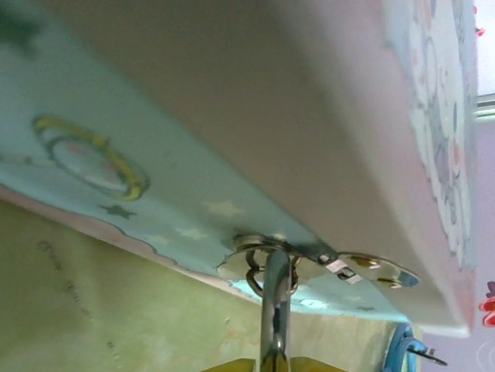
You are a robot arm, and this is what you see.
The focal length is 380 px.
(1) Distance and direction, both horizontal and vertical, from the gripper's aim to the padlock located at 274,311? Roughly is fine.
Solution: Correction is 0.00 m right and 0.02 m up.
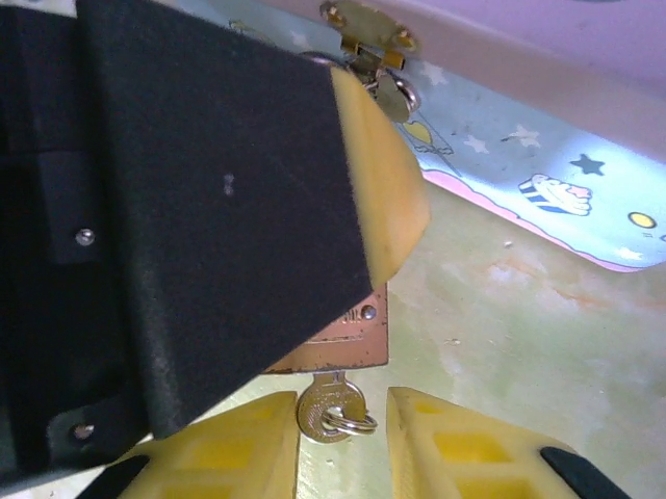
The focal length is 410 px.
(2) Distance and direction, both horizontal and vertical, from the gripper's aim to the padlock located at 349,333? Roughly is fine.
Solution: Correction is 0.00 m right and 0.02 m up.
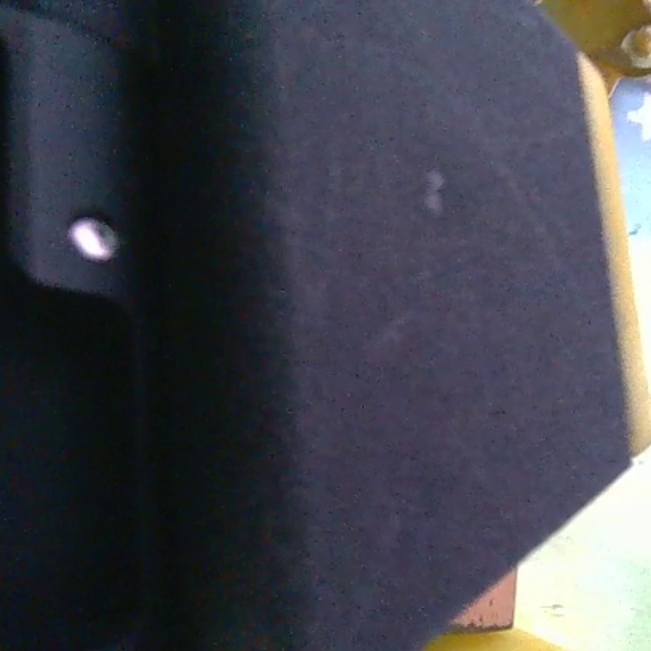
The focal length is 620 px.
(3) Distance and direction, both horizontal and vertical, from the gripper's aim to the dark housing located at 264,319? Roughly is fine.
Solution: Correction is 0.01 m left and 0.06 m up.
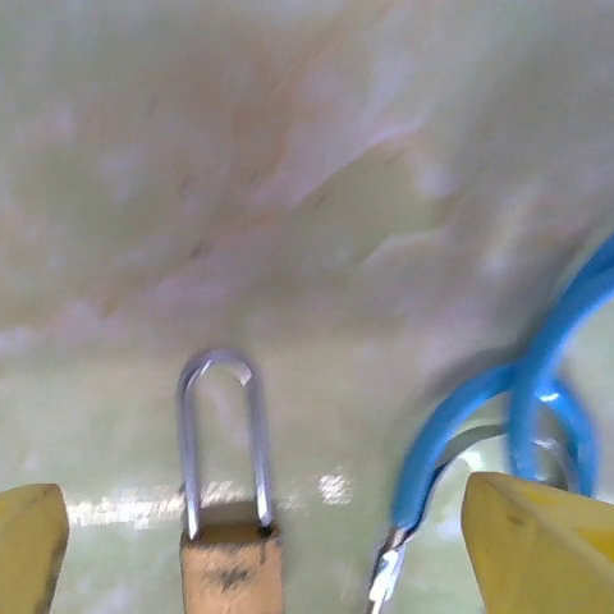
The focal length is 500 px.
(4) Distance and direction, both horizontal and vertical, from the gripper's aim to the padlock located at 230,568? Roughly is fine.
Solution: Correction is 0.01 m left and 0.06 m down.
